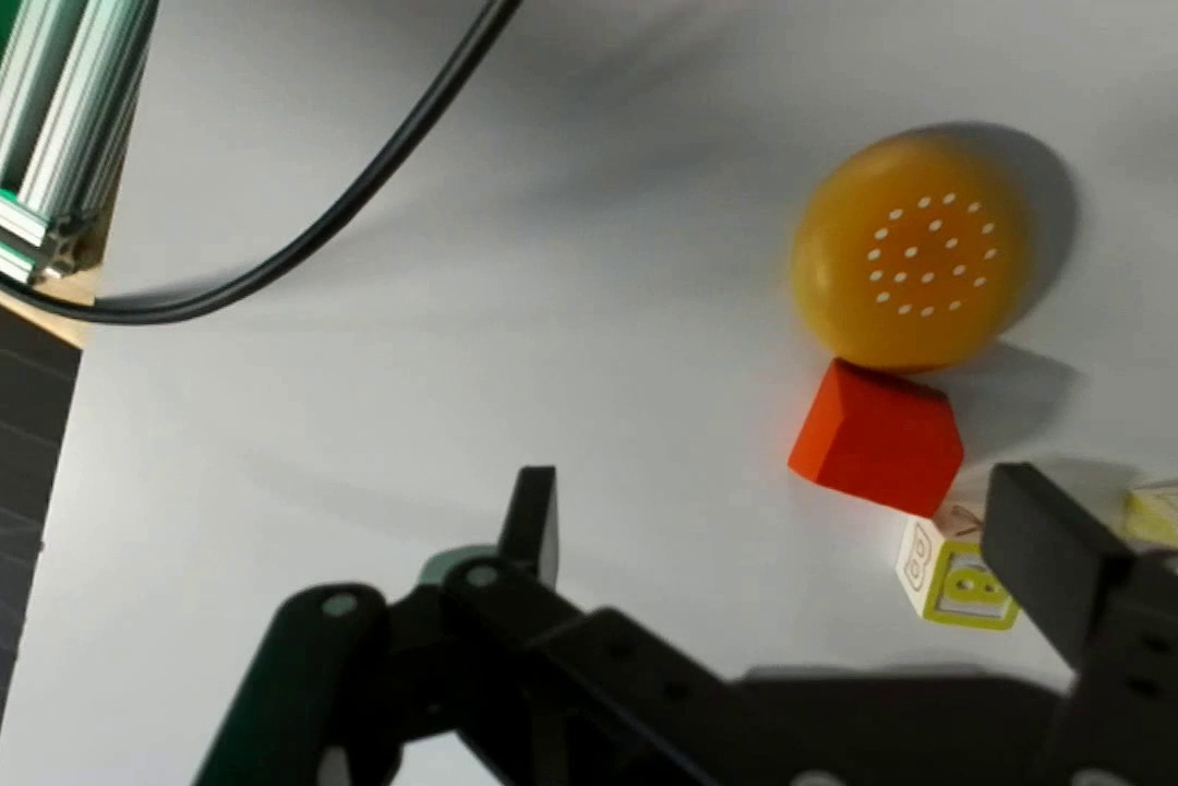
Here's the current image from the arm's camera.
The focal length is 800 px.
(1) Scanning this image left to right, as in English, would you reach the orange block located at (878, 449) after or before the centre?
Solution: after
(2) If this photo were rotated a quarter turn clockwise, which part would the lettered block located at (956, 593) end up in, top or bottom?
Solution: bottom
